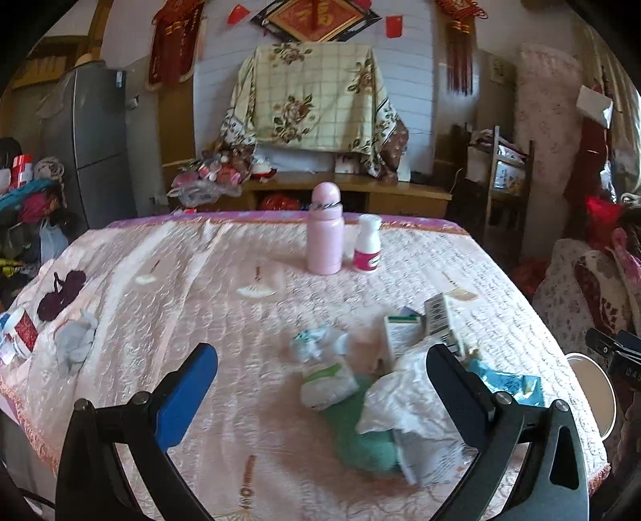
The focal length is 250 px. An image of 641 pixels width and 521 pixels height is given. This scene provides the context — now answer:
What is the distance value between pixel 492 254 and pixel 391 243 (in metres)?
1.120

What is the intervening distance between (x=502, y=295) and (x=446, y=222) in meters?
0.408

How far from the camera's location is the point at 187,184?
1.281 meters

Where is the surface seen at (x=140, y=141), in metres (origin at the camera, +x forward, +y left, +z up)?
(1.411, 1.494, 1.115)

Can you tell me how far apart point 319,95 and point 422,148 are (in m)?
0.810

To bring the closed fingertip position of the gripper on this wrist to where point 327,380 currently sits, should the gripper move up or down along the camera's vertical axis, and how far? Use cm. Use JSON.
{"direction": "down", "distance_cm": 6.8}

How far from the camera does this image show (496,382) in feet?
0.643

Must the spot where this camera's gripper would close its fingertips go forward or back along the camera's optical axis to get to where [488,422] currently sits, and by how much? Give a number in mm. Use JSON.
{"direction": "back", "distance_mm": 79}

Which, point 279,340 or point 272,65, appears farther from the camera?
point 272,65

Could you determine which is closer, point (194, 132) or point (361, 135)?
point (361, 135)

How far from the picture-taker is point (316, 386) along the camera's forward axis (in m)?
0.221

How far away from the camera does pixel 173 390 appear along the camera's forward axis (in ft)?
0.217

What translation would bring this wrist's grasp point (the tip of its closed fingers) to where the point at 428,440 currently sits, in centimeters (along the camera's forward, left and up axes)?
(2.7, -9.1, -10.4)

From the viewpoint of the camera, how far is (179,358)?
0.945 feet

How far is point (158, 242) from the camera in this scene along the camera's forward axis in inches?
23.49

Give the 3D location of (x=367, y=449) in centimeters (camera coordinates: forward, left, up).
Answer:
(16.1, -3.9, -14.1)

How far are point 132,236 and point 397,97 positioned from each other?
5.619 feet

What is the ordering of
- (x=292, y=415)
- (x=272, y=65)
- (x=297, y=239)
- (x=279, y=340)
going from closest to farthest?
(x=292, y=415) → (x=279, y=340) → (x=297, y=239) → (x=272, y=65)

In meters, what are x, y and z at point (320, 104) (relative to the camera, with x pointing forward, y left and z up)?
(1.261, -0.003, 1.055)

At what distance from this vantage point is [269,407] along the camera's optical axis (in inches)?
9.52

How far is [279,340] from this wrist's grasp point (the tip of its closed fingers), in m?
0.214

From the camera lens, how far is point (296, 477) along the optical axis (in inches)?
6.83

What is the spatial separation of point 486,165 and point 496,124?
62.9 cm

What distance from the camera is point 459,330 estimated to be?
0.340 meters

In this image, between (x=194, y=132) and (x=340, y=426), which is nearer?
(x=340, y=426)

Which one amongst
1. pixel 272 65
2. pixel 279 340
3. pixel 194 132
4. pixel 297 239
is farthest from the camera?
pixel 194 132

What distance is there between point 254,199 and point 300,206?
0.955 feet
